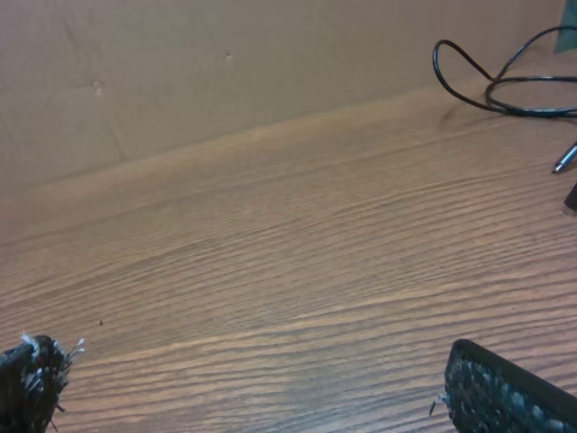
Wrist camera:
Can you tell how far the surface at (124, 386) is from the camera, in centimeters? Around 26.5 centimeters.
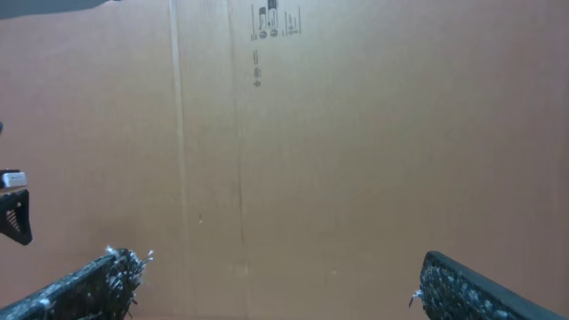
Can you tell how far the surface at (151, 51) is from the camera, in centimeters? Around 65.5 centimeters.
